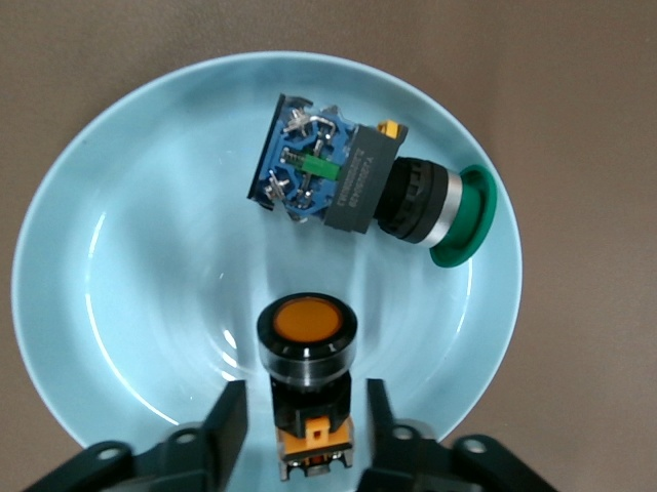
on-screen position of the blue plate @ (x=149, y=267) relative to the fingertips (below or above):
Above.
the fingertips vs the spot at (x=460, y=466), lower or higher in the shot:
Higher.
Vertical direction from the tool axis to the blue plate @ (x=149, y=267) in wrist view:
Up.
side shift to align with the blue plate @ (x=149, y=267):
59 mm left.
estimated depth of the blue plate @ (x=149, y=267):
151 mm.
